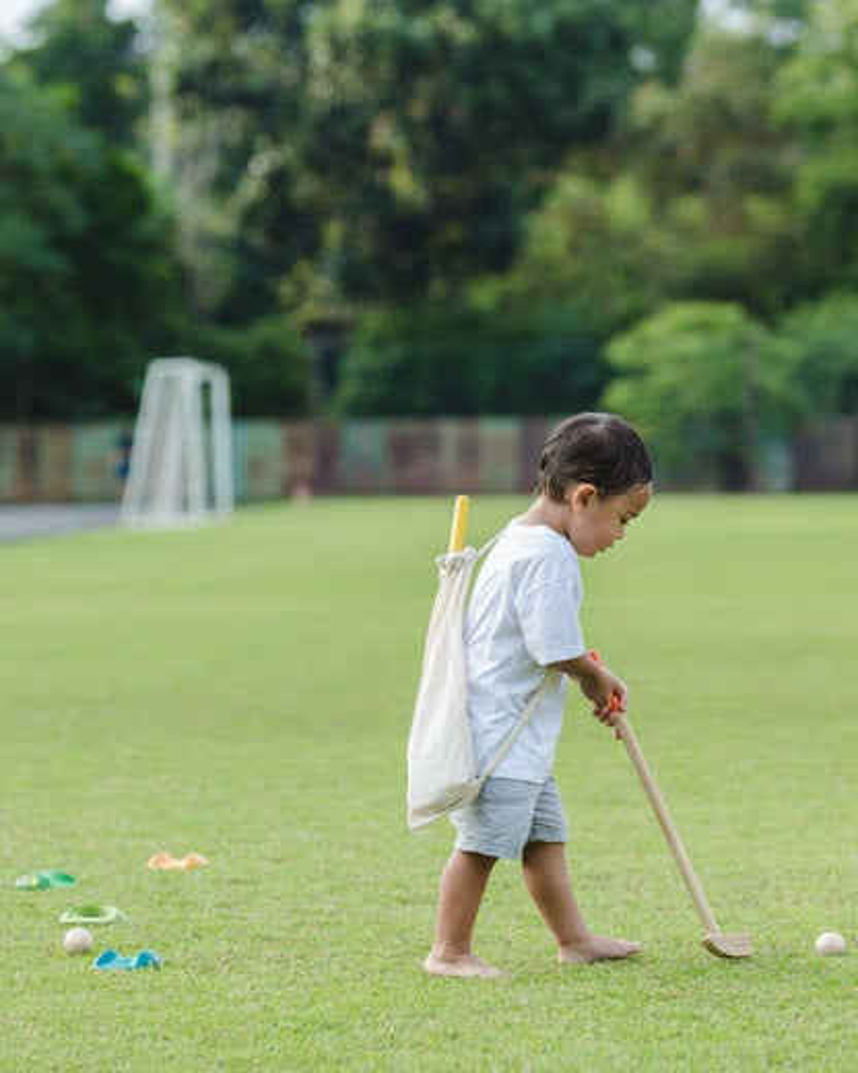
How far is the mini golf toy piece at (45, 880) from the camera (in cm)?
619.1
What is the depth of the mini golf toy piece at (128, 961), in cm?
513.3
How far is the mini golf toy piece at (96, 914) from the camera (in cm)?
569.1
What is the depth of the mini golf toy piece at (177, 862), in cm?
651.2
